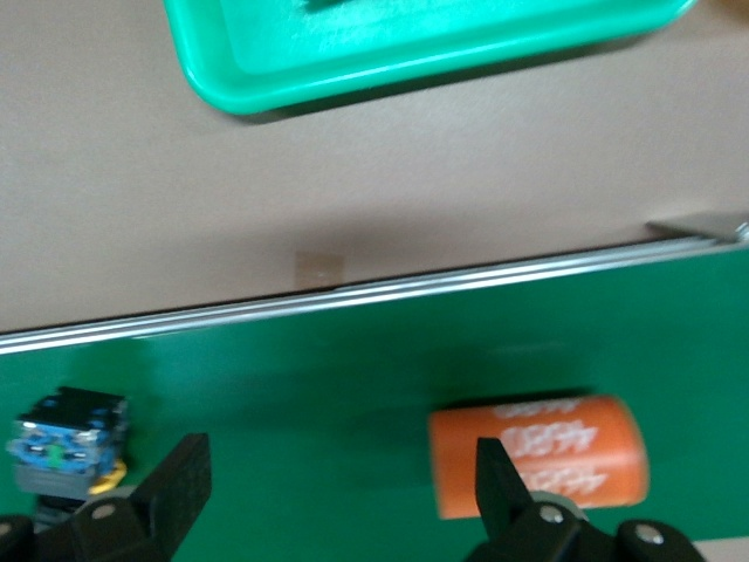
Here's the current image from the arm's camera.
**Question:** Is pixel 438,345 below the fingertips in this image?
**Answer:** no

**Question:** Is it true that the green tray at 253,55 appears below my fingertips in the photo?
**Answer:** no

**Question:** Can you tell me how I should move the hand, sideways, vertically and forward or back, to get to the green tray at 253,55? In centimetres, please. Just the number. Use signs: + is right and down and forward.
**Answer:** [-5.4, -17.1, 9.6]

